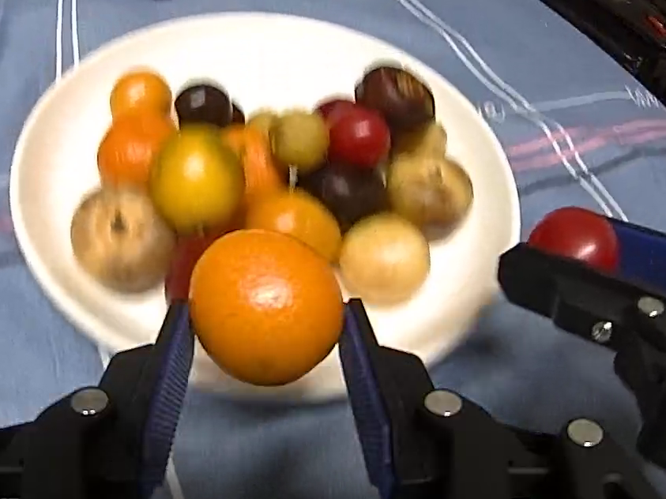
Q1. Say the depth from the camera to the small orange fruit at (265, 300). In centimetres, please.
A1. about 10.3 centimetres

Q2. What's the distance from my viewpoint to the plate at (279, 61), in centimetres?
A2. about 31.6 centimetres

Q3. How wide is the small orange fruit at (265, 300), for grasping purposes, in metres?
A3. about 0.035 metres

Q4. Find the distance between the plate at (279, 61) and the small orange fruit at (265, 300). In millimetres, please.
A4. about 239 millimetres

